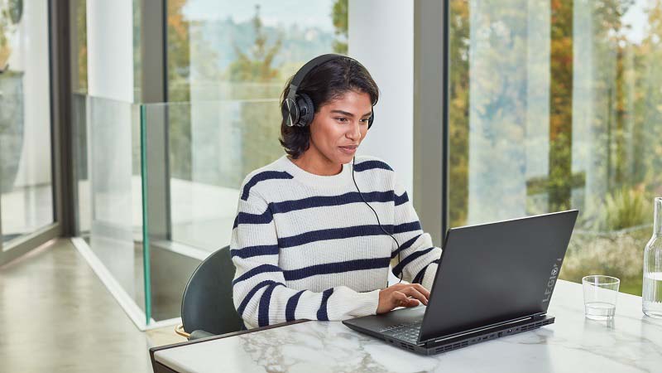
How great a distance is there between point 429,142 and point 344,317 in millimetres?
1631

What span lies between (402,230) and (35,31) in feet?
18.4

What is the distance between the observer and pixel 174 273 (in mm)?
4020

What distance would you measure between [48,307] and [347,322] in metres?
3.54

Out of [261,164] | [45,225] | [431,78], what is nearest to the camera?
[431,78]

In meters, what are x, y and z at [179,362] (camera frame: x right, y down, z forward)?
(-0.27, 0.31, 1.36)

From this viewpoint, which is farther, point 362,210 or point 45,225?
point 45,225

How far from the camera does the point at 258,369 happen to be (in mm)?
1312

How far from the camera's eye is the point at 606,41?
260 cm

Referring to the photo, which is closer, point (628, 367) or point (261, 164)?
point (628, 367)

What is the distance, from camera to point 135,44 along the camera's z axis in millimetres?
4316

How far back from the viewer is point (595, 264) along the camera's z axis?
105 inches

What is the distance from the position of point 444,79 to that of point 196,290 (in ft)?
5.38

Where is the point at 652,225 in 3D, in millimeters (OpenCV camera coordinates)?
(1040, 127, 2494)

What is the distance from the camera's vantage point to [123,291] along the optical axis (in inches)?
187

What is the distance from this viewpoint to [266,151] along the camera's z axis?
4078 millimetres

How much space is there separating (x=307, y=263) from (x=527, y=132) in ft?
4.23

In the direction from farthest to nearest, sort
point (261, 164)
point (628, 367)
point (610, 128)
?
point (261, 164)
point (610, 128)
point (628, 367)

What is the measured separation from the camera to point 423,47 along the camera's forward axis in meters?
3.12

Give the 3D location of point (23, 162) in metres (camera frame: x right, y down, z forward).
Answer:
(-2.56, -0.20, 6.43)

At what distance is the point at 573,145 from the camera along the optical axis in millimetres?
2711

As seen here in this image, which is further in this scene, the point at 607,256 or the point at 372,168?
the point at 607,256

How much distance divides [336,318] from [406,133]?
1.68 meters
